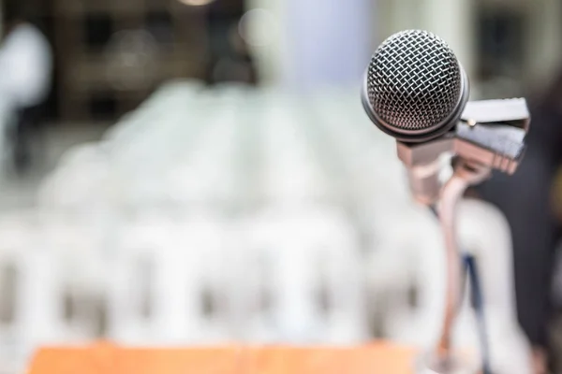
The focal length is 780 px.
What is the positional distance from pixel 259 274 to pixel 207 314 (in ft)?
1.18

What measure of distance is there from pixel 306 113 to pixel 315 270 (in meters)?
2.89

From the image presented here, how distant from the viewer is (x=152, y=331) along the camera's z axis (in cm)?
232

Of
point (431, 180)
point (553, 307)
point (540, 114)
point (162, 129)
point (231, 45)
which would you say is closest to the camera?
point (431, 180)

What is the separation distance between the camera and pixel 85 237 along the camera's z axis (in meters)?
2.57

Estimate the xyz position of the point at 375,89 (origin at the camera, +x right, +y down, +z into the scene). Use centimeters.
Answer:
(8, -9, 68)

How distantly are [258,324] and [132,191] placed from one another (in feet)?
2.60

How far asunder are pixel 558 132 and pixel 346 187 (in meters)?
1.19

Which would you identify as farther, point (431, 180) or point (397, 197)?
point (397, 197)

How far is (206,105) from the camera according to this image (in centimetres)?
451

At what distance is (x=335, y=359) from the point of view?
2.98ft

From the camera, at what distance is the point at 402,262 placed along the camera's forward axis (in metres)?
2.60

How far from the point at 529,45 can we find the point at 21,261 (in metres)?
7.37

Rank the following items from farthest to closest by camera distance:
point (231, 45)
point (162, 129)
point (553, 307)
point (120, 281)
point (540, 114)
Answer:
point (231, 45)
point (162, 129)
point (553, 307)
point (120, 281)
point (540, 114)

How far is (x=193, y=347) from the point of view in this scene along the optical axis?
94 cm

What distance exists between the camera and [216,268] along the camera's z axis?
8.16 ft

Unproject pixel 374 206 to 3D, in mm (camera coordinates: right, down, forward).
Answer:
(343, 71, 2885)

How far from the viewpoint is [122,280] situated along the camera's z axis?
242 centimetres

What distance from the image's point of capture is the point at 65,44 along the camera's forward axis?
8.94 m

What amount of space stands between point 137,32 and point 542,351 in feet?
25.2

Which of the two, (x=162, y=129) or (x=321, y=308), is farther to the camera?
(x=162, y=129)

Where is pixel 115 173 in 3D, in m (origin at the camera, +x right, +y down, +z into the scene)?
(-0.62, -0.05, 2.94)

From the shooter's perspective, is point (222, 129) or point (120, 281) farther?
point (222, 129)
